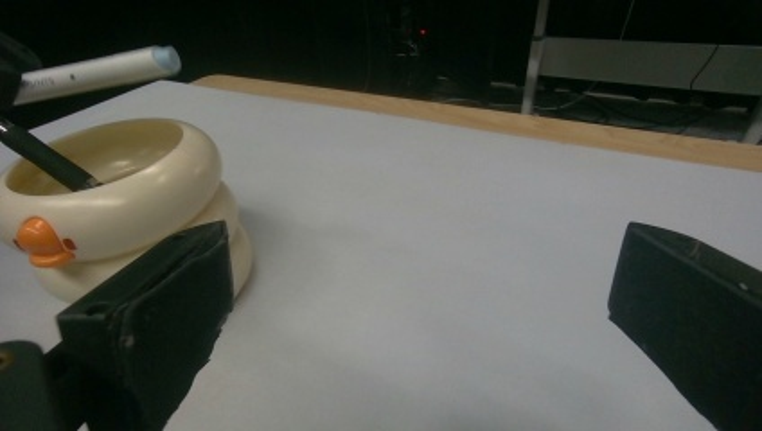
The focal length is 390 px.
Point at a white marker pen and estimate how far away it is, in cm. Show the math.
Position in the image: (135, 67)
Endpoints: (93, 60), (99, 88)
Span in the image = √((99 − 93)² + (88 − 60)²) = 29 px
Real span ≈ 1.3 cm
Depth = focal length × real span / span in the image = 390 × 1.3 / 29 = 17.5 cm
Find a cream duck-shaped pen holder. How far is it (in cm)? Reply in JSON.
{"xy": [83, 230], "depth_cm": 15.8}
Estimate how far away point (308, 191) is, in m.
0.33
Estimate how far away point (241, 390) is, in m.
0.19
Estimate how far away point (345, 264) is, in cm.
25.7
